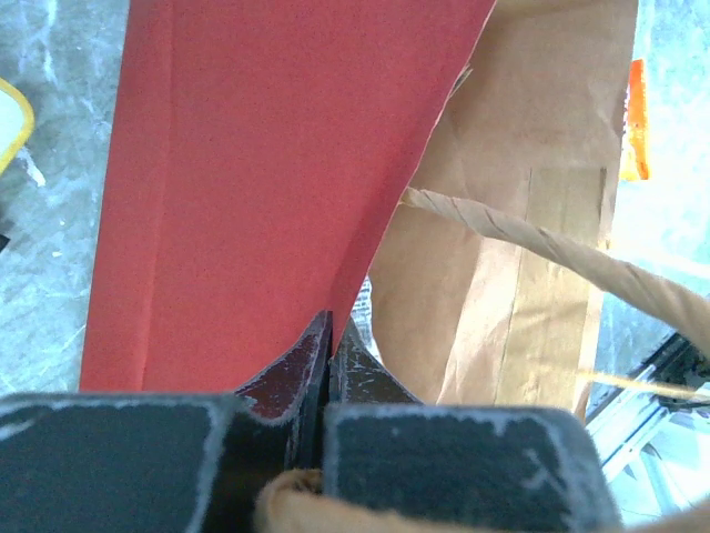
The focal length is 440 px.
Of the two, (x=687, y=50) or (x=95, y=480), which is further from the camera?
(x=687, y=50)

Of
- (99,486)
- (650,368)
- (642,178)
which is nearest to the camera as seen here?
(99,486)

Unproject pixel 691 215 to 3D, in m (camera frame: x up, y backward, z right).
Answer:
(0.074, -0.593, 0.467)

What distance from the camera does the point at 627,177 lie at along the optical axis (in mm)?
515

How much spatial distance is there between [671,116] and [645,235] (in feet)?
0.541

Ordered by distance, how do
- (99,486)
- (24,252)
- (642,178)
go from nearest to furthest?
(99,486)
(24,252)
(642,178)

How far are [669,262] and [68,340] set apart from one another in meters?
0.692

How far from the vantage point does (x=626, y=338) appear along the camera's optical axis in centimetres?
55.3

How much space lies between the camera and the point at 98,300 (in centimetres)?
31.0

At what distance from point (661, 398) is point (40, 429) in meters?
0.724

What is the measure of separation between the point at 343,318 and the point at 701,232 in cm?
68.5

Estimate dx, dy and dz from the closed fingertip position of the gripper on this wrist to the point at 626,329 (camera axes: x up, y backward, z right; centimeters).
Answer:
(-5.8, -40.3, 34.8)

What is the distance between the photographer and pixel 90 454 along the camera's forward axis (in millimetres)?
32

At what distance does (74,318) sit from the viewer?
1.045 ft

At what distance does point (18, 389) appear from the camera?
30.7cm

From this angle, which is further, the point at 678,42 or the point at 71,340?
the point at 678,42

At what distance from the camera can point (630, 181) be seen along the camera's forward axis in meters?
0.542

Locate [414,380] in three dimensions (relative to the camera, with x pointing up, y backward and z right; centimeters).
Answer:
(-6.3, -24.9, 3.5)

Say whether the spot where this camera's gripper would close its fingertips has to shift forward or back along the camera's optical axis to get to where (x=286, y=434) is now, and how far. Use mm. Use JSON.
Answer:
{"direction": "back", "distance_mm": 98}

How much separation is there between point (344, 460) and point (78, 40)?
1.267 ft

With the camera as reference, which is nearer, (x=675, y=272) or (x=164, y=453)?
(x=164, y=453)

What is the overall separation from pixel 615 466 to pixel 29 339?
0.645m

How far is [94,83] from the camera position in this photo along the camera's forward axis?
0.316 m

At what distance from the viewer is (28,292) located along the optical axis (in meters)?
0.306

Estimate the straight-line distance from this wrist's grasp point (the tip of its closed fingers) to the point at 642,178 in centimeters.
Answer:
52.3

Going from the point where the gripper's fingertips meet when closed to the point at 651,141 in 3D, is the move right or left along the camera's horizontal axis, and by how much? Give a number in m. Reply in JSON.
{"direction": "right", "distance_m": 0.383}

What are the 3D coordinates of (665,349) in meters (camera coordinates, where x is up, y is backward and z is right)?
(-0.107, -0.578, 0.419)
